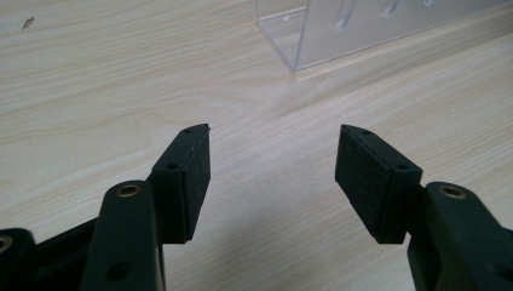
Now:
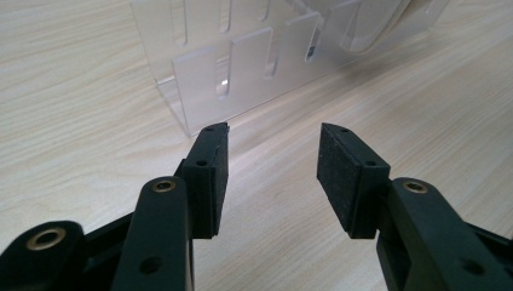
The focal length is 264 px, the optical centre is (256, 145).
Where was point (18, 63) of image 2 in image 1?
out of view
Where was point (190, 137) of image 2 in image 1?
[294, 72]
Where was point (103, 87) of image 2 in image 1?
[205, 19]
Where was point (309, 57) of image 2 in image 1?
[428, 0]
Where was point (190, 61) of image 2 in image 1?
out of view
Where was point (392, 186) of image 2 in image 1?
on the gripper
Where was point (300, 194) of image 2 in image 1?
[410, 138]
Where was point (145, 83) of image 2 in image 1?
[245, 19]
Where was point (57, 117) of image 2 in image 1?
[164, 41]
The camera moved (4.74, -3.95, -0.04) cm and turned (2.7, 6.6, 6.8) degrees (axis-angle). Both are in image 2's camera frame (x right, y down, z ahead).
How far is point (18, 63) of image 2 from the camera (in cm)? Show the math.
Match in image 1: out of view, so can't triangulate
Estimated depth ≈ 22.4 cm
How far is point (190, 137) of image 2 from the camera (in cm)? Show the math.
Match in image 1: (294, 72)
Lens distortion: small
With the camera's turn undone = (294, 72) rotated by (-2.7, -6.6, -6.8) degrees = (255, 84)
Shift in x = 255 - 190 = 65 px
Pixels from centre = 255 - 256 = -1 px
Depth = (focal length × move right - pixels from centre × move ahead) / shift = (264 × 4.74 - (-1) × (-0.04)) / 65 = (1251.36 - 0.04) / 65 = 1251.32 / 65 = 19.3 cm
